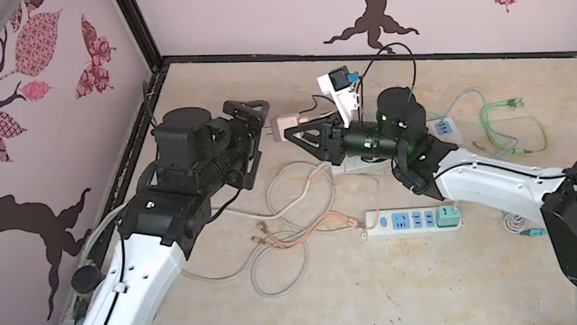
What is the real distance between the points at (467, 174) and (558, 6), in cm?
75.6
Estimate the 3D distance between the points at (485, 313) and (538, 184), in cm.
40.5
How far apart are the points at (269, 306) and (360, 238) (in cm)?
20.9
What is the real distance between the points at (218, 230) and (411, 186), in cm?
45.8
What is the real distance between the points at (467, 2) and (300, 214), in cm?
66.2
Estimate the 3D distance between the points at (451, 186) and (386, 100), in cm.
15.1
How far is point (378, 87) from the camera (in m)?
1.169
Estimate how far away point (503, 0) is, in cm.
117.9
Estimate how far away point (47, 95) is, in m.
0.848
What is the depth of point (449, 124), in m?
1.067
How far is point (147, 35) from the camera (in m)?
1.186
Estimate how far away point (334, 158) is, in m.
0.717
